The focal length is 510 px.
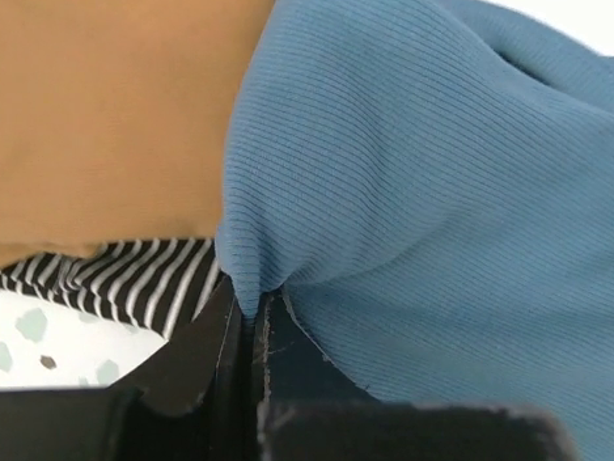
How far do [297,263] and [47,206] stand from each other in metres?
0.12

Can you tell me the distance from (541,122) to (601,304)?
60 mm

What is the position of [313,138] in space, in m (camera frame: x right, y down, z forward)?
(0.001, -0.022, 0.118)

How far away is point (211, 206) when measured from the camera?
0.18 meters

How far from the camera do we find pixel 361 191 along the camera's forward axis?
0.414 ft

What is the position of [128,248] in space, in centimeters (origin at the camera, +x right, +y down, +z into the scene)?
(-7.9, 0.8, 22.3)

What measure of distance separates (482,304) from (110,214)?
13.3 centimetres

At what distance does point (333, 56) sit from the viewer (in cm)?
11.7

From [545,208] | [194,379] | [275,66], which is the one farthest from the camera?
[545,208]

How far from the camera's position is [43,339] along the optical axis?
27.4 centimetres

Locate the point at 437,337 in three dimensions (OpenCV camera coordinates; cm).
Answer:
(3.8, 3.1, 15.2)

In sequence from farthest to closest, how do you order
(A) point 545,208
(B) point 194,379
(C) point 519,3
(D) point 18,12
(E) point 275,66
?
(D) point 18,12 → (C) point 519,3 → (A) point 545,208 → (E) point 275,66 → (B) point 194,379

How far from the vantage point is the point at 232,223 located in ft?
0.38

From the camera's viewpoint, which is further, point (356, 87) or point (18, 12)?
point (18, 12)

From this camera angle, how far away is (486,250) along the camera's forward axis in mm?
145

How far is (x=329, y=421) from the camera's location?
0.03 m

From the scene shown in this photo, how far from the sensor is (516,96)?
0.13 metres

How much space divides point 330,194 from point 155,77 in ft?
0.33

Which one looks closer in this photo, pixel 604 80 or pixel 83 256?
pixel 604 80

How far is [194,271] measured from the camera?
20.9 cm

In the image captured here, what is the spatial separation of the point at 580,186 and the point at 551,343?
0.05 m

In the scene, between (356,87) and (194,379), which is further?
(356,87)

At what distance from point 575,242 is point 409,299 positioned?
0.165ft
